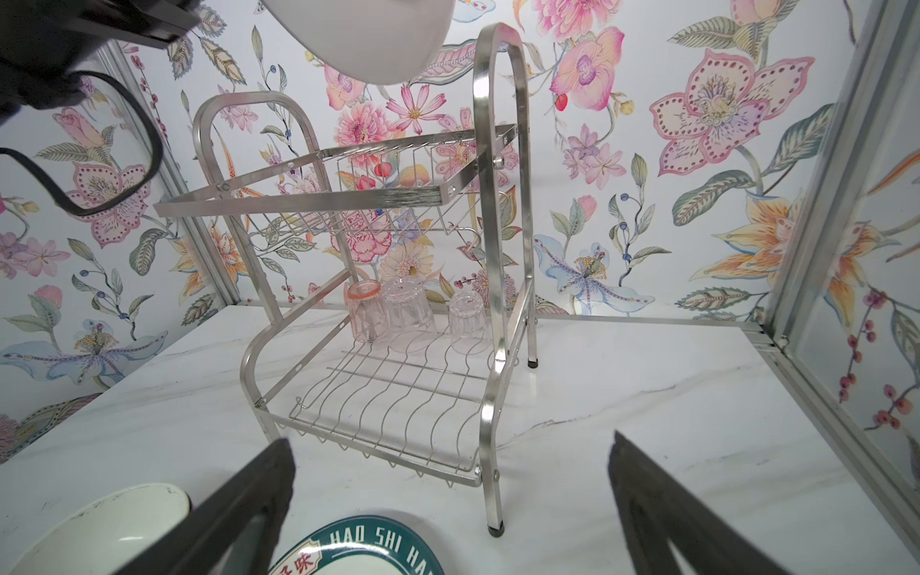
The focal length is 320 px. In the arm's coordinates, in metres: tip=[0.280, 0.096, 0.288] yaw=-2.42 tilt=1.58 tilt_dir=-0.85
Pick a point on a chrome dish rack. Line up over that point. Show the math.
Chrome dish rack: at (497, 149)
Going straight down, the gripper lands: below the image
Gap right in the image ≈ 0.048 m
Gap up in the image ≈ 0.188 m
Image right, in the arm's axes = (cos(yaw), sin(yaw)) = (cos(-2.42), sin(-2.42)) = (-0.751, -0.661)
Image up, in the arm's axes = (-sin(yaw), cos(yaw)) = (0.661, -0.751)
Move = gap right * image right + gap up * image up = 0.048 * (-0.751, -0.661) + 0.188 * (0.661, -0.751) = (0.088, -0.173) m
Target = tip + move = (0.280, 0.096) + (0.088, -0.173) = (0.368, -0.077) m
Length of the move = sqrt(0.088^2 + (-0.173)^2) = 0.194 m
Lined up before moving (within 0.02 m)? 0.194 >= 0.02, so no
